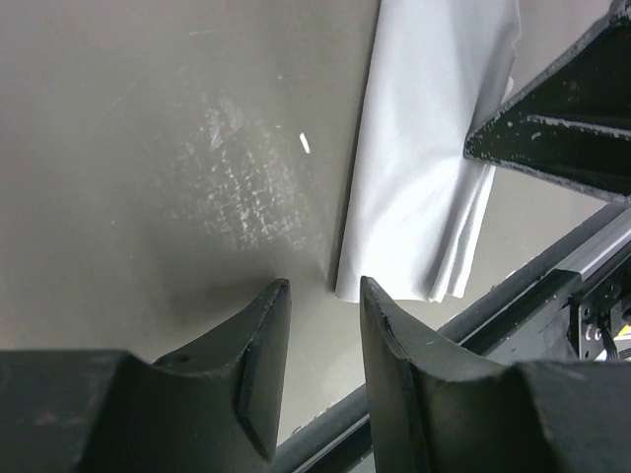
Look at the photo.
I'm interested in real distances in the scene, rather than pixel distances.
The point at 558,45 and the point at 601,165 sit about 12.7 centimetres from each other.
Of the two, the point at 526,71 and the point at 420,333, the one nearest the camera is the point at 420,333.
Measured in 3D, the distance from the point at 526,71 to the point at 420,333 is 19.7 centimetres.
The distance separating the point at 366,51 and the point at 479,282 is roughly 14.6 centimetres.
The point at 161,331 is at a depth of 13.0 centimetres.
